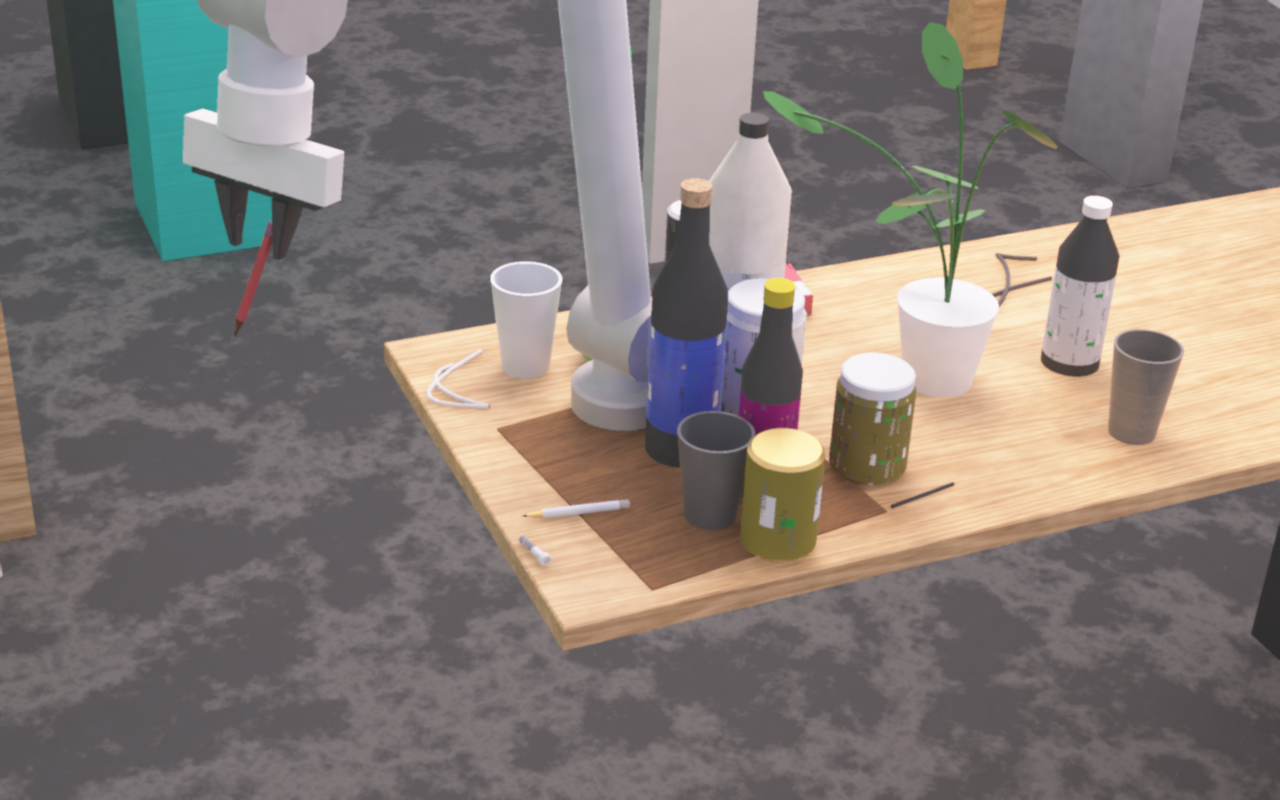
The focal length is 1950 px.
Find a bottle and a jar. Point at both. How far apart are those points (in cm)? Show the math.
Bottle: at (1081, 294), depth ≈ 213.6 cm
Jar: at (872, 418), depth ≈ 193.5 cm
Difference in the image plane ≈ 28.7 cm
Depth difference = 213.6 − 193.5 = 20.1 cm
Total distance = √(difference in the image plane² + depth difference²) = √(28.7² + 20.1²) = 35.0 cm
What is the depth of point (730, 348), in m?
2.002
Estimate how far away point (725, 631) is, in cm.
310.0
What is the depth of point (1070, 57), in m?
5.295
